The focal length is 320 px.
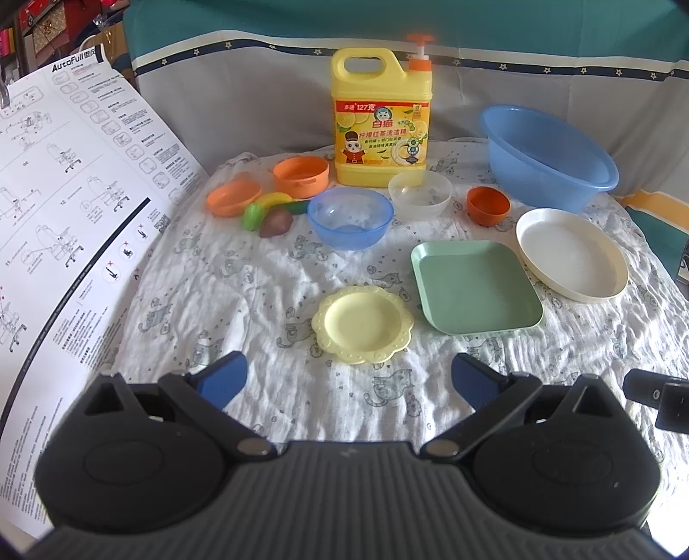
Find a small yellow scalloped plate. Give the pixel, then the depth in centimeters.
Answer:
(361, 323), 32.1 centimeters

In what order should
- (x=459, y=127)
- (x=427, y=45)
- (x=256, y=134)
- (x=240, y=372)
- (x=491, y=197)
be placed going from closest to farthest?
(x=240, y=372), (x=491, y=197), (x=427, y=45), (x=459, y=127), (x=256, y=134)

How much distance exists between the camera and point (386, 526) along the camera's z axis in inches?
1.59

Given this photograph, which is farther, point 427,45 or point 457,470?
point 427,45

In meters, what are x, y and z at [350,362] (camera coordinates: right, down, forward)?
(0.002, 0.077, 0.284)

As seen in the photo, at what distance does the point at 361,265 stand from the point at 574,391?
321 millimetres

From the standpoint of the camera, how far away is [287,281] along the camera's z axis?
14.52 inches

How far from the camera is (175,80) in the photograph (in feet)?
1.770

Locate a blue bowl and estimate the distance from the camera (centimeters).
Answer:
(350,217), 44.8 centimeters

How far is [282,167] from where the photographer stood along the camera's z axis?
51.8 cm

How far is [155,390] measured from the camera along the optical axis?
0.270ft

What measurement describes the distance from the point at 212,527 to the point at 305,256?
0.370 meters

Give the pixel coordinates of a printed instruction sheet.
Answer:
(64, 206)

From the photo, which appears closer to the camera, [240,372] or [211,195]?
[240,372]

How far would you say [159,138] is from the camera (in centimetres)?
56.9

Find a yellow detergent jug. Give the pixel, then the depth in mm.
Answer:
[381,125], 438 mm

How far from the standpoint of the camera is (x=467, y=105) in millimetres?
549

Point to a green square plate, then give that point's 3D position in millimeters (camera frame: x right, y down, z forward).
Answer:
(476, 286), at (149, 11, 353)

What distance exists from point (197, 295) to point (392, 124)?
0.361 metres

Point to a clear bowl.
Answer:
(420, 194)

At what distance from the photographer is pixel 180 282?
38.4 centimetres

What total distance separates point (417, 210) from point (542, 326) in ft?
0.717

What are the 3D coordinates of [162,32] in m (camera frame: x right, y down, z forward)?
(-0.409, -0.540, 0.462)
